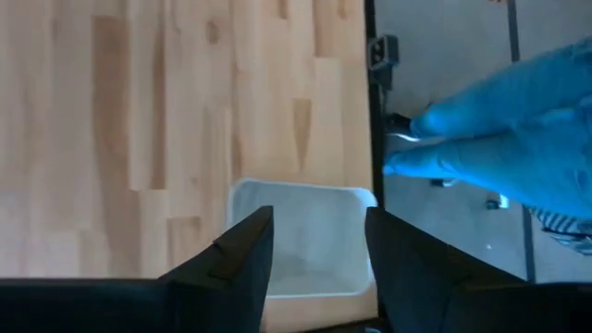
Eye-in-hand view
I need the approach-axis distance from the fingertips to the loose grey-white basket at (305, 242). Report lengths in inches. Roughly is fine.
~12 in
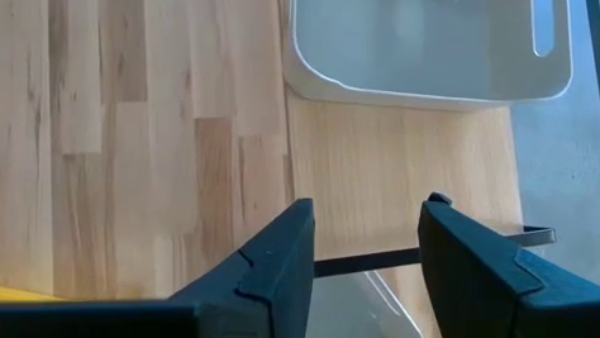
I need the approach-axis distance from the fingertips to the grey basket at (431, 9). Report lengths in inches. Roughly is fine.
~11 in
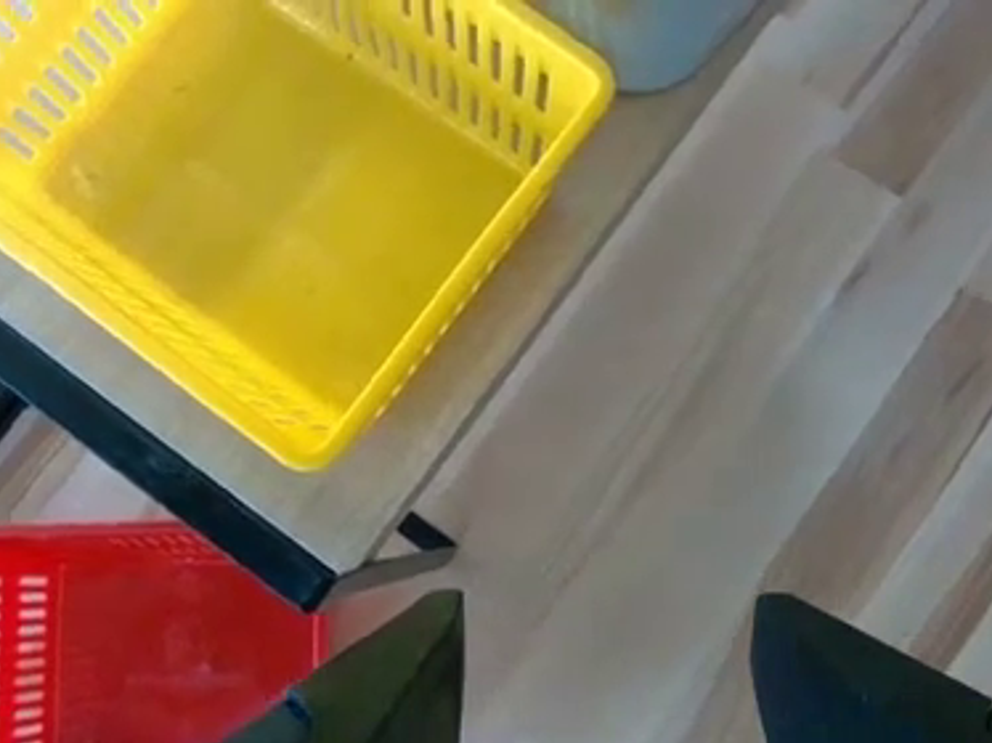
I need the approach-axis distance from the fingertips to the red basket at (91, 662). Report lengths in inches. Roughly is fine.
~9 in
